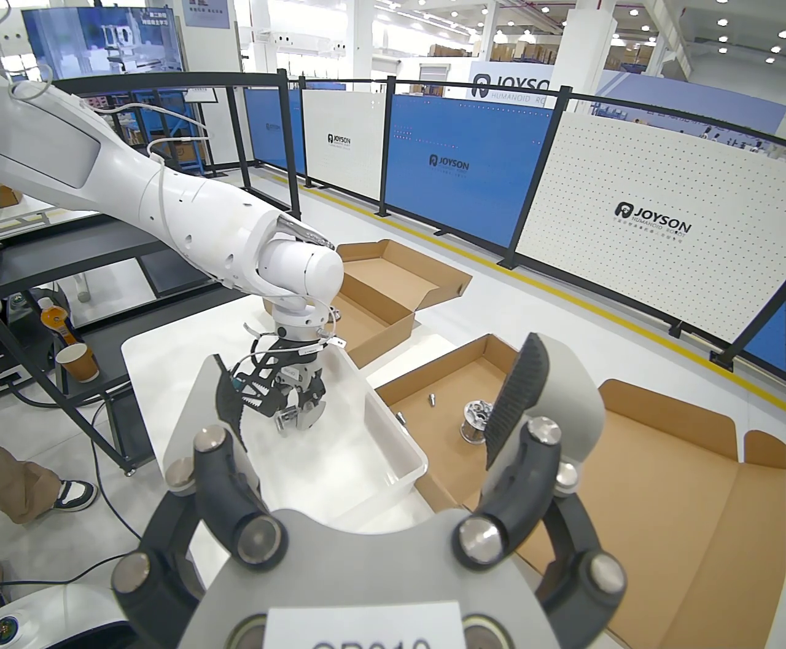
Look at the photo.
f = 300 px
Q: The cup near column 75, row 357 length?
A: 4.3 inches
Q: width of the cup near column 75, row 357?
A: 2.9 inches
Q: How far away does the cup near column 75, row 357 sit from the point where this was shot?
A: 28.3 inches
Q: please estimate depth for the bottle near column 56, row 314
A: 28.3 inches
